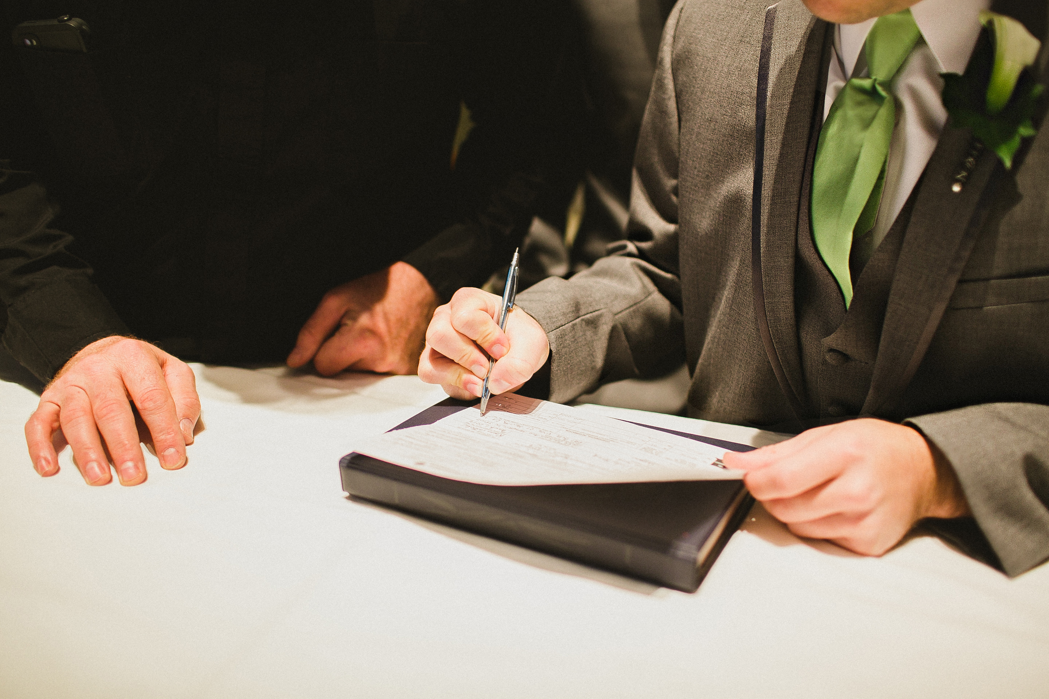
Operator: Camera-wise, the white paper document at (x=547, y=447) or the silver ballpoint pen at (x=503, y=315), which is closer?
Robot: The white paper document
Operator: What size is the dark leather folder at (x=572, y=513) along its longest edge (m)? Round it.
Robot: 0.24 m
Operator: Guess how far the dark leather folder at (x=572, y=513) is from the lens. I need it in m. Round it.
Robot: 0.44 m
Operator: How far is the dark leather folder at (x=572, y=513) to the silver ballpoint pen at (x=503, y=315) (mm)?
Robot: 230 mm
